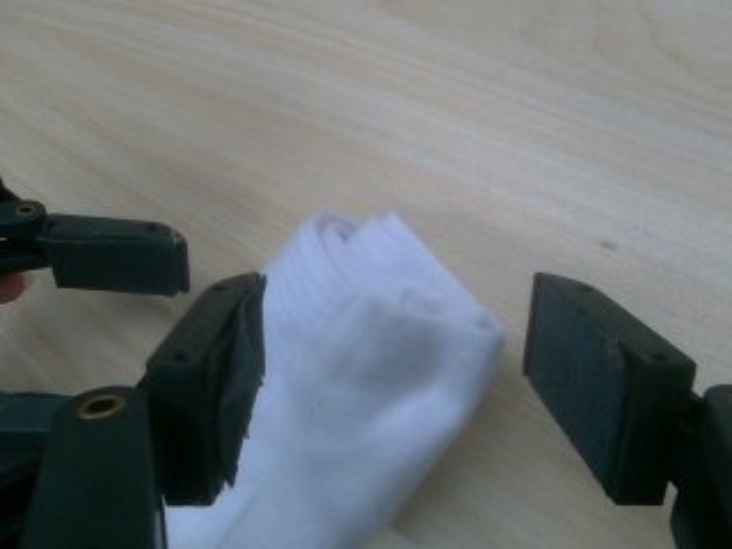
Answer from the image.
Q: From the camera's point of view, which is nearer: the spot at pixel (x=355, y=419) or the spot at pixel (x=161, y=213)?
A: The spot at pixel (x=355, y=419).
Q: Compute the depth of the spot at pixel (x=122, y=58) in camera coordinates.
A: ~23.4 cm.
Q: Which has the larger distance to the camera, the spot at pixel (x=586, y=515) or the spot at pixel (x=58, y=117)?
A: The spot at pixel (x=58, y=117).
